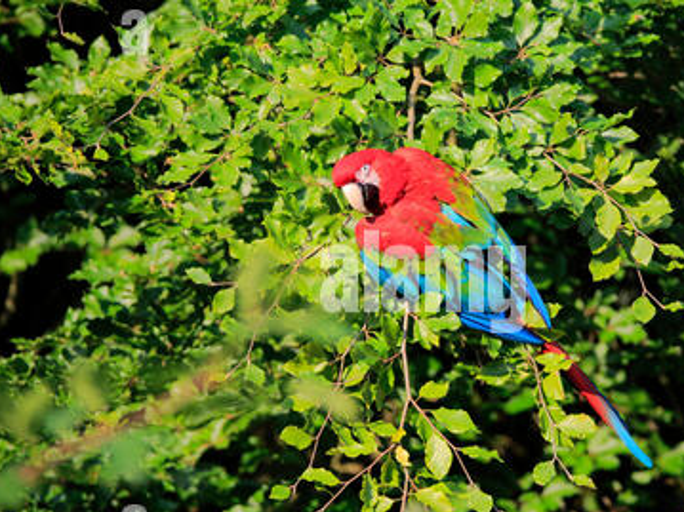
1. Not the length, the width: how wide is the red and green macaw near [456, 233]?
roughly 21.3 centimeters
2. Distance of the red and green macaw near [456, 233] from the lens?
Close to 199.6 centimeters.
